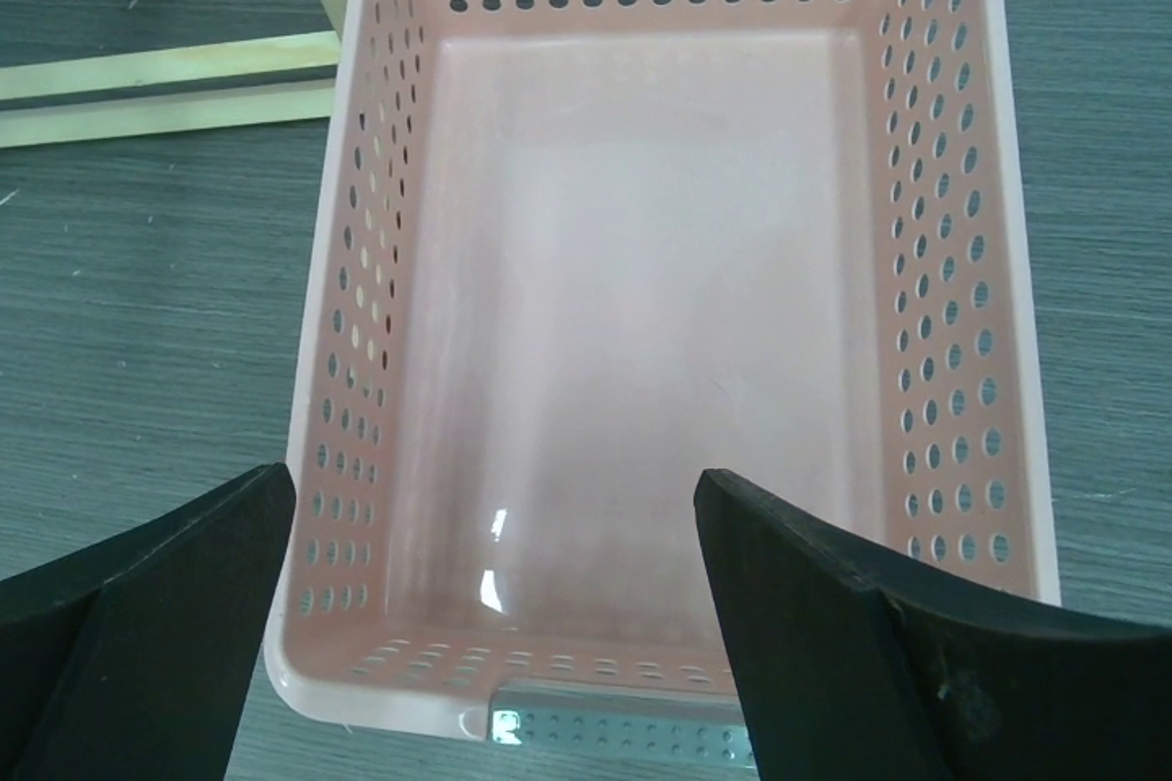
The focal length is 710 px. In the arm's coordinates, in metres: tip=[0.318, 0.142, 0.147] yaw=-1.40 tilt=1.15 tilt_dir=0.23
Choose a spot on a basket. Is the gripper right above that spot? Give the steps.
Basket: at (671, 267)
Spot straight below the gripper: (537, 534)
Gap right in the picture ≈ 0.059 m
Gap up in the picture ≈ 0.108 m
Picture right, in the arm's axes = (cos(yaw), sin(yaw)) = (cos(-1.40), sin(-1.40)) = (0.170, -0.985)
Picture up, in the arm's axes = (-sin(yaw), cos(yaw)) = (0.985, 0.170)
Move = gap right × picture right + gap up × picture up = 0.059 × (0.170, -0.985) + 0.108 × (0.985, 0.170) = (0.116, -0.040) m
New position = tip + move = (0.318, 0.142) + (0.116, -0.040) = (0.434, 0.102) m
Length of the move = √(0.116² + (-0.040)²) = 0.123 m
Lined up (within 0.02 m)? 0.123 ≥ 0.02, so no
